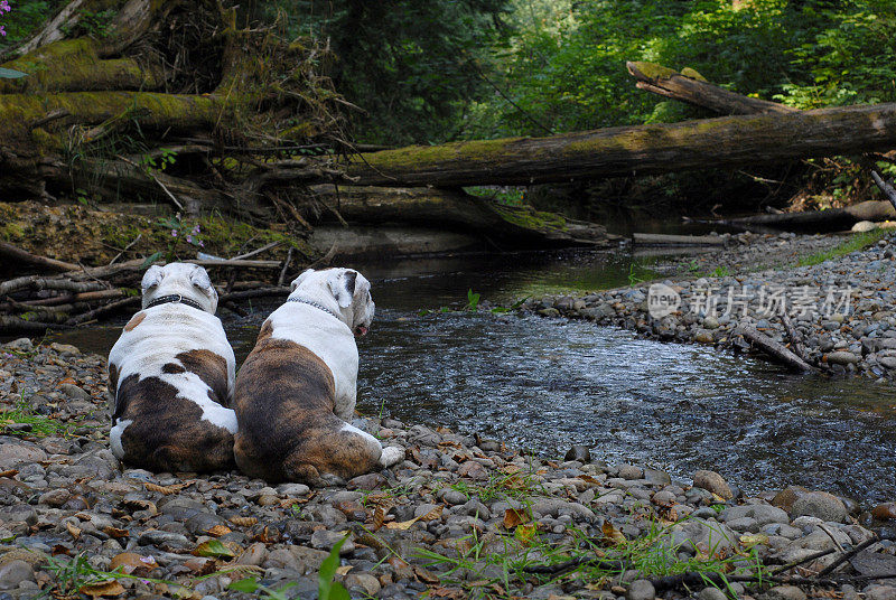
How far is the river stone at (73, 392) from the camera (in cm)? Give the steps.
Edge pixels: (60, 390), (88, 394)
Actual size ~ 23.0 cm
Size in pixels = sqrt((88 - 60)**2 + (394 - 390)**2) = 28 px
Focal length ~ 700 px
Distance = focal length * actual size / size in pixels = 700 * 23.0 / 28 = 575.0 cm
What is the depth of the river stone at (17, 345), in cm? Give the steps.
Edge pixels: (3, 346), (32, 344)
Actual size ~ 28.7 cm
Size in pixels = sqrt((32 - 3)**2 + (346 - 344)**2) = 29 px
Distance = focal length * actual size / size in pixels = 700 * 28.7 / 29 = 692.8 cm
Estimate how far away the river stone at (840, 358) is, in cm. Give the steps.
Edge pixels: (825, 355), (860, 359)
Actual size ~ 31.9 cm
Size in pixels = sqrt((860 - 825)**2 + (359 - 355)**2) = 35 px
Distance = focal length * actual size / size in pixels = 700 * 31.9 / 35 = 638.0 cm
